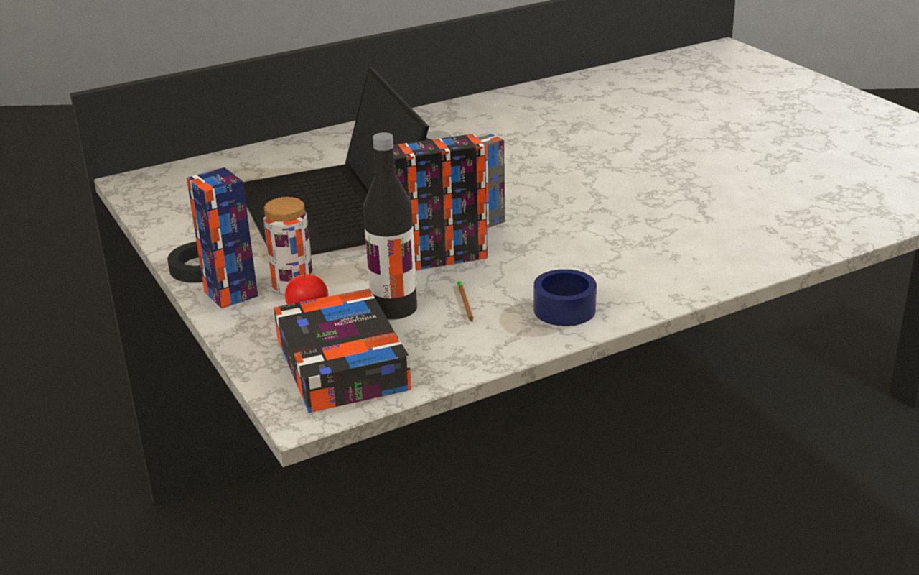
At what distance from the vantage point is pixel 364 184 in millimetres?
2319

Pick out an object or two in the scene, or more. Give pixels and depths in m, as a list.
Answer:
- box (342,350): 1.729 m

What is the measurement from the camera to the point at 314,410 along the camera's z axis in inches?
66.89

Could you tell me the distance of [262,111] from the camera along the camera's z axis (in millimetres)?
2547

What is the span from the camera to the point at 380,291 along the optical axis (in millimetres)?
1894

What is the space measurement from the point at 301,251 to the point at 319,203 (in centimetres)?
33.0

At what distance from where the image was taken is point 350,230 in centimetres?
217.0

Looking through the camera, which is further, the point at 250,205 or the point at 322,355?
the point at 250,205

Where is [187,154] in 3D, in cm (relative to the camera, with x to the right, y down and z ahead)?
(-57.4, -27.9, 250.6)

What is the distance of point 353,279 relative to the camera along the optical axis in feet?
6.670

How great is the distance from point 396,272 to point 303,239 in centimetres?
18.3

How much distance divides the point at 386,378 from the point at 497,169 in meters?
0.575

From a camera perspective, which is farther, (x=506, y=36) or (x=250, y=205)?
(x=506, y=36)

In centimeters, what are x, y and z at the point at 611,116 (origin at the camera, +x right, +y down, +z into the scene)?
(33.8, -38.1, 264.6)

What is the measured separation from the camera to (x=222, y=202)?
1882 millimetres

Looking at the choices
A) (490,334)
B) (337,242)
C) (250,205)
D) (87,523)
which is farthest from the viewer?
(87,523)

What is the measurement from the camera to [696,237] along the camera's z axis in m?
2.131

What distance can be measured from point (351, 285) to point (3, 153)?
325.9 centimetres
